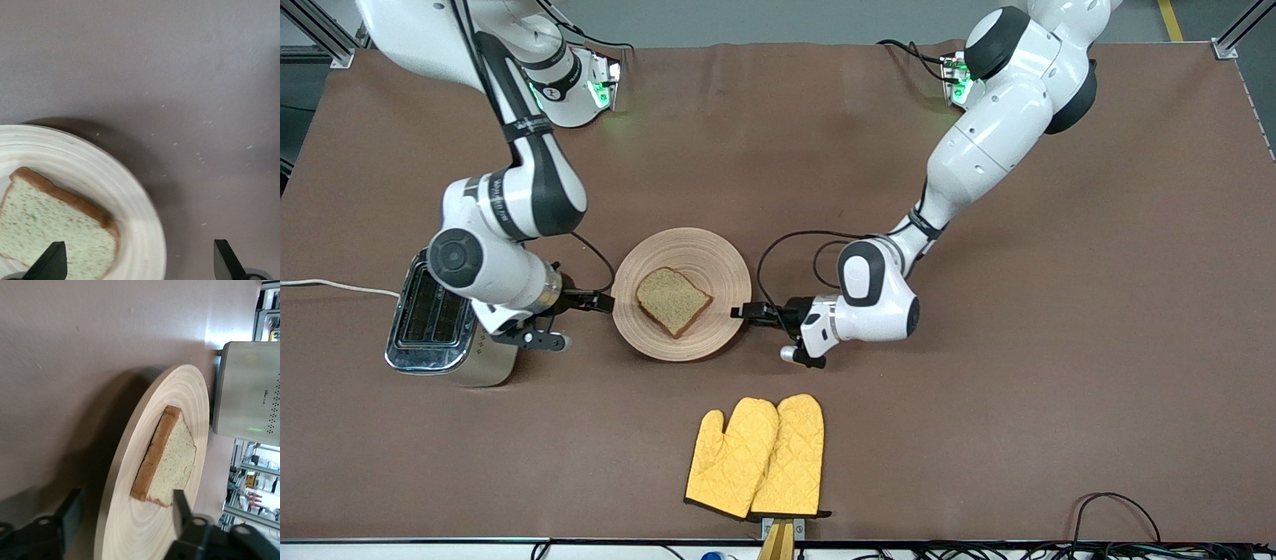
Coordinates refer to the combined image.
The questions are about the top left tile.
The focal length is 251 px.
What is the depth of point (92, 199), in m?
0.285
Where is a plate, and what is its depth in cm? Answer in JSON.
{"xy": [136, 210], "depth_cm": 26.5}
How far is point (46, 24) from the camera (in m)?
0.254
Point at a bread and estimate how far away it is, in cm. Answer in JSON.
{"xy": [52, 236], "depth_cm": 28.1}
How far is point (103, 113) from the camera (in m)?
0.275
